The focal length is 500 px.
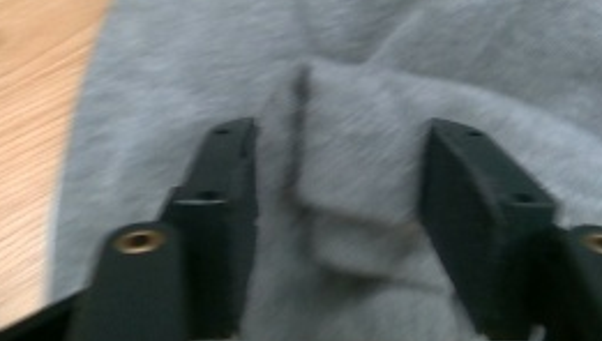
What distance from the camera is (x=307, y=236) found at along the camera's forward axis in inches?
4.58

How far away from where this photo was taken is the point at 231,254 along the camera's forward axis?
7.6 cm

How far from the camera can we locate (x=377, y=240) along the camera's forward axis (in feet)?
0.365

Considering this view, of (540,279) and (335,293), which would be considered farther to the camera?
(335,293)

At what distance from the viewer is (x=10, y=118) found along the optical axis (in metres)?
0.162

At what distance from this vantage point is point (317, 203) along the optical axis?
0.350 feet

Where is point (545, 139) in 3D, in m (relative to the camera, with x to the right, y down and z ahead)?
(0.053, -0.007, 0.110)

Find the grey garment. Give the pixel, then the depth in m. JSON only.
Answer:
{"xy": [497, 3], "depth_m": 0.126}

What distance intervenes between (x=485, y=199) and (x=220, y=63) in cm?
8.6

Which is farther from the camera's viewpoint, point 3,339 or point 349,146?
point 349,146

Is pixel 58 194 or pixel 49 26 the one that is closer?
pixel 58 194

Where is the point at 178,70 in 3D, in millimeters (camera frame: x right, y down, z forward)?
(-34, -28, 138)

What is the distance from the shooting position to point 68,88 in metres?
0.167

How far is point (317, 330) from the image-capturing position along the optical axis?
0.113 m

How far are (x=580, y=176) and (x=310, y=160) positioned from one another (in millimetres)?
57

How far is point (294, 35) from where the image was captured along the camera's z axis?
0.138 meters

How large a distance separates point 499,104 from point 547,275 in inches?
2.06
